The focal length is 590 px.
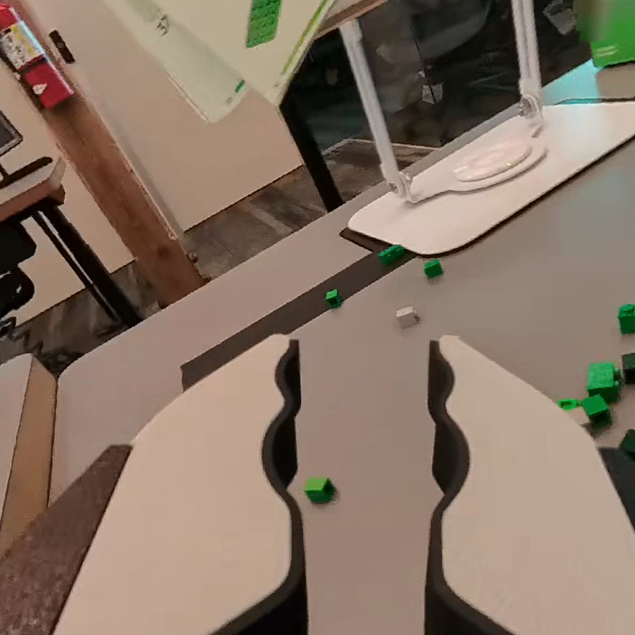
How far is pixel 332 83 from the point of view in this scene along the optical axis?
397.9 centimetres

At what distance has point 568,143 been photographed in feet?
1.500

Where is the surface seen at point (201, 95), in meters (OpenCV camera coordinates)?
(-0.067, -0.130, 0.380)

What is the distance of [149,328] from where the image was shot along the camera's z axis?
0.539 m

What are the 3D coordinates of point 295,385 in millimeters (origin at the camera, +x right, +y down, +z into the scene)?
(-4, 15, 121)

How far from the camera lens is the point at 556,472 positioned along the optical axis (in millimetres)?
84

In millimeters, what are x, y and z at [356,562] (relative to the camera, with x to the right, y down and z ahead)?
(15, 94, 214)

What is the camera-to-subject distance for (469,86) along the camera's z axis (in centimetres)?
327.9

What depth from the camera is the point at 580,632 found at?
0.061 m

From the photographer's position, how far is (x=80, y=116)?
227.0 cm

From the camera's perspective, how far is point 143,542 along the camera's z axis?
0.251ft

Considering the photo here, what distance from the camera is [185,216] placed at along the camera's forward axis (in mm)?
3886
